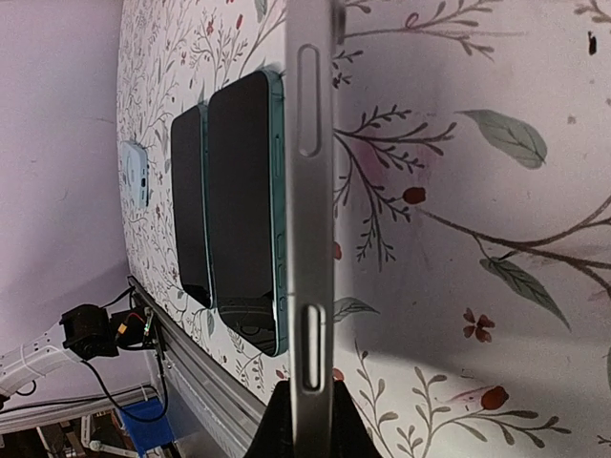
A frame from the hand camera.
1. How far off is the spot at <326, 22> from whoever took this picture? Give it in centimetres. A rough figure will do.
approximately 5 centimetres
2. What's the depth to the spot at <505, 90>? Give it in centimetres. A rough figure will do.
approximately 7 centimetres
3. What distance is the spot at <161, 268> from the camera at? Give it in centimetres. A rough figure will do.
approximately 37 centimetres
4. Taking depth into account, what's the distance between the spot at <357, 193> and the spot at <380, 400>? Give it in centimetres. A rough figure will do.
approximately 8 centimetres
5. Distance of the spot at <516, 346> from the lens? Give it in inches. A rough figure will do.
approximately 3 inches
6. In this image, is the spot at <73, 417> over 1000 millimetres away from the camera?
no
